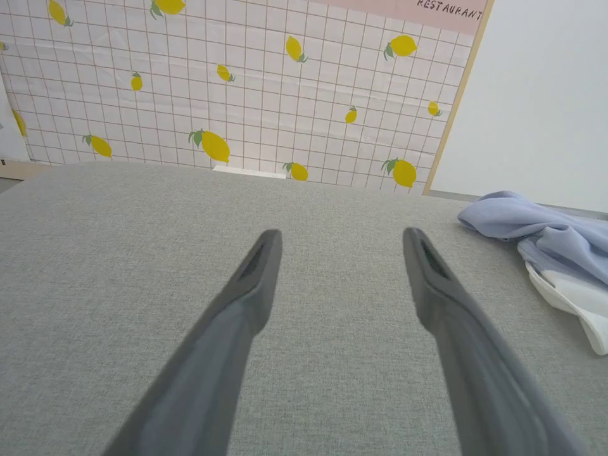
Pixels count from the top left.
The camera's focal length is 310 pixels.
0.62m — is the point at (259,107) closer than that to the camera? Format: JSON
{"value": false}
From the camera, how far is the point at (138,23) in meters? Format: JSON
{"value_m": 0.784}
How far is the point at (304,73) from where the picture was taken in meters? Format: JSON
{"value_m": 0.835}
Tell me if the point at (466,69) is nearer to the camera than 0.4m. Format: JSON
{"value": false}
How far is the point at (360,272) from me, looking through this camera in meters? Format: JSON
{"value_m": 0.294}
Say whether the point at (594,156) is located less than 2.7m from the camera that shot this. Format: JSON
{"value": true}
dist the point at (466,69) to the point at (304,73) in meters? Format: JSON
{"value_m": 0.450}
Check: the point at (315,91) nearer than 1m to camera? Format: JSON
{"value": true}
